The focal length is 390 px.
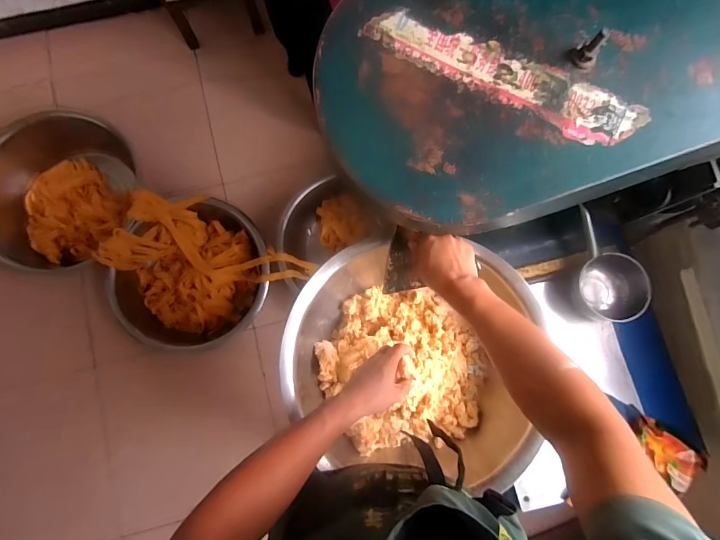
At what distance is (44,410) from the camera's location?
1.50 m

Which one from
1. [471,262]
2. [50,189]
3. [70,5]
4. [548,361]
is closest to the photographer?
[548,361]

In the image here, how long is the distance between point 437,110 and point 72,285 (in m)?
1.66

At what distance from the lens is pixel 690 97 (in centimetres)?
41.0

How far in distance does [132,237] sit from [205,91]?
67.8cm

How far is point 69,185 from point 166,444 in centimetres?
111.9

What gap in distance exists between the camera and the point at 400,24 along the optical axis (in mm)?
407

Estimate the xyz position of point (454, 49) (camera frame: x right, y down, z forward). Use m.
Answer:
(0.098, -0.230, 0.411)

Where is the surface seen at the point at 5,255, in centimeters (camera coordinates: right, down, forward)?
(-128.8, -5.3, 143.0)

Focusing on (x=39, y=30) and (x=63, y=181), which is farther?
(x=39, y=30)

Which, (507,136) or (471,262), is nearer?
(507,136)

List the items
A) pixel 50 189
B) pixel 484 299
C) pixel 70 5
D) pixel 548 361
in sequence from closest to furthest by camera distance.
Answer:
1. pixel 548 361
2. pixel 484 299
3. pixel 50 189
4. pixel 70 5

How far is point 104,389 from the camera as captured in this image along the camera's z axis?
149.9 centimetres

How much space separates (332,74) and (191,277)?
3.902 ft

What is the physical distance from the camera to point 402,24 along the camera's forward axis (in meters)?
0.41

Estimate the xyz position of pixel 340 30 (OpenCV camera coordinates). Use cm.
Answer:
(-2.0, -24.4, 40.1)

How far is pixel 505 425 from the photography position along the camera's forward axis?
0.76 metres

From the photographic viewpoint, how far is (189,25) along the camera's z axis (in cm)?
154.1

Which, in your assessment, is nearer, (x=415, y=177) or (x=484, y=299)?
(x=415, y=177)

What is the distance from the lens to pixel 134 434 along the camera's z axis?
1.61 meters

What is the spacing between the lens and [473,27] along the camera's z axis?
412 mm

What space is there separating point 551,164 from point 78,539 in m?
2.04

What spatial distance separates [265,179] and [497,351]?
1.38 meters
